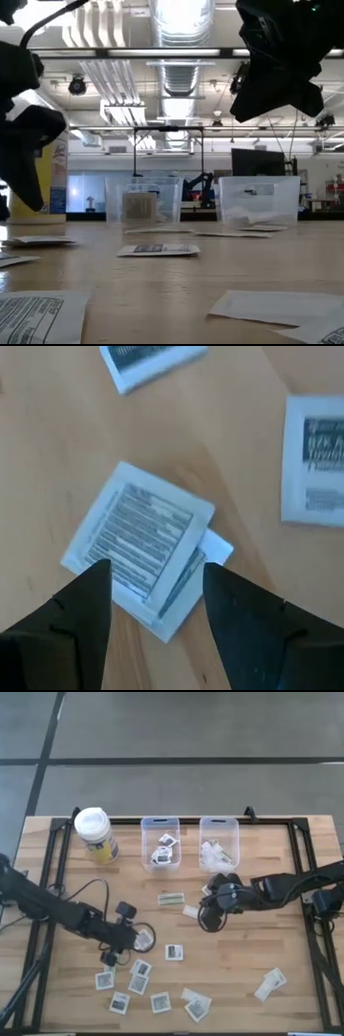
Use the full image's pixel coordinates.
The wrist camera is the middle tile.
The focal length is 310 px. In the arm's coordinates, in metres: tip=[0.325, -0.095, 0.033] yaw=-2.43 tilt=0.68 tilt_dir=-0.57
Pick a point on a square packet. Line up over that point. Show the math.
Square packet: pixel (139, 541)
Spot straight below the gripper: (169, 581)
Error right in the picture ~ -0.012 m
Error up in the picture ~ 0.017 m
Picture right, in the arm's axes = (cos(yaw), sin(yaw)) = (cos(-2.43), sin(-2.43)) = (-0.757, -0.653)
Picture up, in the arm's axes = (-sin(yaw), cos(yaw)) = (0.653, -0.757)
Move = error right * picture right + error up * picture up = -0.012 * (-0.757, -0.653) + 0.017 * (0.653, -0.757) = (0.020, -0.005) m
New position = tip + move = (0.325, -0.095) + (0.020, -0.005) = (0.345, -0.100) m
Distance to move = sqrt(0.020**2 + (-0.005)**2) = 0.021 m
Already lined up (within 0.02 m)? 0.021 >= 0.02, so no
